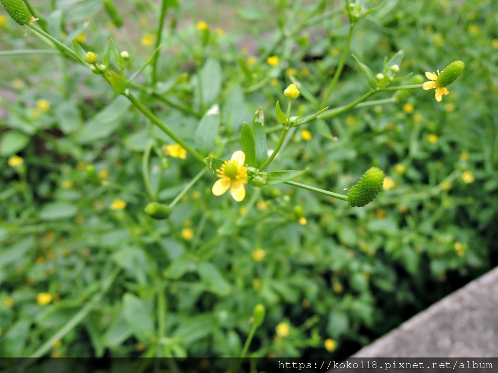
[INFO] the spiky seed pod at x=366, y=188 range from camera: 3.3 inches
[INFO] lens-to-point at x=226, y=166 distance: 3.6 inches
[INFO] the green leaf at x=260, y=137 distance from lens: 3.7 inches
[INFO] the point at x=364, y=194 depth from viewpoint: 3.3 inches
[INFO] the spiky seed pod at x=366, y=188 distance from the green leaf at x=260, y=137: 0.9 inches
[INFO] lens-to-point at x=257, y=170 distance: 3.7 inches
